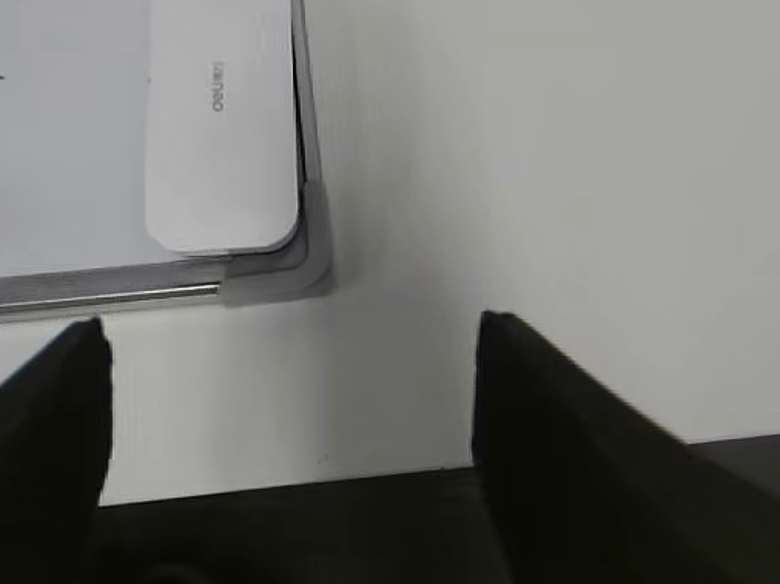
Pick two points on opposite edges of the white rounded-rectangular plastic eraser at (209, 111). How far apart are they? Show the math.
Real span ≈ 6.1 cm
Edges: (149, 113), (295, 109)
Span in pixels = √((295 − 149)² + (113 − 109)²) = 146 px
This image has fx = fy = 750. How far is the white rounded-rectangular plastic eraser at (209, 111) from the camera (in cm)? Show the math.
Distance = focal length × real span / span in pixels = 750 × 6.1 / 146 = 31.3 cm
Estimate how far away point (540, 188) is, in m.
0.327
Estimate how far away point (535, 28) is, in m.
0.357
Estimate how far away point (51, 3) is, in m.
0.368
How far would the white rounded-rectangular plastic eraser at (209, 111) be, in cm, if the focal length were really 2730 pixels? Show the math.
Distance = focal length × real span / span in pixels = 2730 × 6.1 / 146 = 114.1 cm
